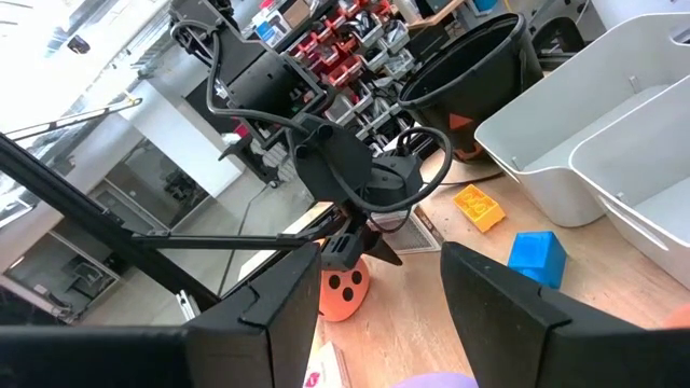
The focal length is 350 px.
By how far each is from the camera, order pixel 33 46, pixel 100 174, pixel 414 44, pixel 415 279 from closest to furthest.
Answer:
pixel 415 279, pixel 414 44, pixel 33 46, pixel 100 174

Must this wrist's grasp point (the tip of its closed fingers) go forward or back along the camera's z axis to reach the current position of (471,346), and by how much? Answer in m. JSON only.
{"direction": "back", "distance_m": 0.024}

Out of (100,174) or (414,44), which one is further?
(100,174)

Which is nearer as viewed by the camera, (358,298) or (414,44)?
(358,298)

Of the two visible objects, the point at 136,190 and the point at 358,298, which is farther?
the point at 136,190

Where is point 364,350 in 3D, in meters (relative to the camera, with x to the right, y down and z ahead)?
(0.020, 0.171, 0.382)

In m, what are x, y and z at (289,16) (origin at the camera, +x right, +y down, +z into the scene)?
(-0.330, -1.041, 2.003)

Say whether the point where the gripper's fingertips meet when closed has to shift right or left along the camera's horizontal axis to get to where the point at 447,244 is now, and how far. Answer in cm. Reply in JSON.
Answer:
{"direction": "right", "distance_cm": 1.9}

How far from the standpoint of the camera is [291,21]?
2009 millimetres

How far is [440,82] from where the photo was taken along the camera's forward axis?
55.0 centimetres

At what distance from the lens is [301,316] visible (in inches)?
3.09

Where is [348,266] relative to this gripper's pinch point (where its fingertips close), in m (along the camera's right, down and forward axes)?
(-0.008, 0.052, 0.240)

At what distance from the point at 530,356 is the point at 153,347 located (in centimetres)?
6.1

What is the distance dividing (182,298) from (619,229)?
2.153ft

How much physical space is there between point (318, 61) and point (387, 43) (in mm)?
422

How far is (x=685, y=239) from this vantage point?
0.247 m

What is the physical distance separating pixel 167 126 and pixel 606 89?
517.2 cm

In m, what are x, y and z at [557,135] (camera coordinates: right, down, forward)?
(0.245, -0.071, 0.400)

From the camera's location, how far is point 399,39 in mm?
2035

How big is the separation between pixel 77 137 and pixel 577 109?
5.529 metres

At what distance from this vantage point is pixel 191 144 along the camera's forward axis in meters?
4.817

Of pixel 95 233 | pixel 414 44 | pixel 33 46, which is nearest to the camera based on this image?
pixel 95 233

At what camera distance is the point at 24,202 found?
13.940 feet

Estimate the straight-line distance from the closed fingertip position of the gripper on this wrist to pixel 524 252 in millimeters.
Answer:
236

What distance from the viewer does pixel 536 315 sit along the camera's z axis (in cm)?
6.1

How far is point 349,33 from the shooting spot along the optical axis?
202.7cm
